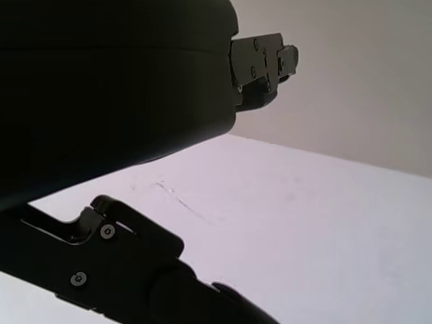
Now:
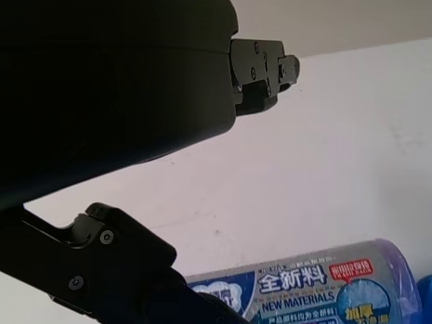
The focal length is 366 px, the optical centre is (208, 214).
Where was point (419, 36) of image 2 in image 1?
[427, 187]
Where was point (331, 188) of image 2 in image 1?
[327, 296]
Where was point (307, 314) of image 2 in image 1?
out of view
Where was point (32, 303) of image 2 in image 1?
[89, 314]
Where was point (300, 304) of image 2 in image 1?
out of view
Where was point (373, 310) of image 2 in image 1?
out of view
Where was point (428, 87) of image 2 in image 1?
[420, 235]
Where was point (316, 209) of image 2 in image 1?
[312, 310]
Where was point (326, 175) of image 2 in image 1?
[326, 285]
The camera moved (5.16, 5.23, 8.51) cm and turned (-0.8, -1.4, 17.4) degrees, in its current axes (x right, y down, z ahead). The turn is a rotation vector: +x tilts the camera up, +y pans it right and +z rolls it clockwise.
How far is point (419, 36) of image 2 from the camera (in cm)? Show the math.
In image 1: (427, 187)
Lens distortion: small
With the camera's turn undone = (427, 187) rotated by (0.8, 1.4, -17.4) degrees = (420, 115)
Parallax in y = 115 - 36 = 79 px
Pixels from centre = 115 - 214 = -99 px
Depth = (focal length * move down - pixels from centre * move ahead) / parallax = (366 * 5.23 - (-99) * 8.51) / 79 = (1914.18 - (-842.49)) / 79 = 2756.67 / 79 = 34.9 cm
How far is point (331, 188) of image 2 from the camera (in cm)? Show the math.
In image 1: (327, 296)
Lens distortion: small
With the camera's turn undone = (327, 296) rotated by (0.8, 1.4, -17.4) degrees = (355, 251)
Parallax in y = 251 - 188 = 63 px
Pixels from centre = 251 - 214 = 37 px
Depth = (focal length * move down - pixels from centre * move ahead) / parallax = (366 * 5.23 - 37 * 8.51) / 63 = (1914.18 - 314.87) / 63 = 1599.31 / 63 = 25.4 cm
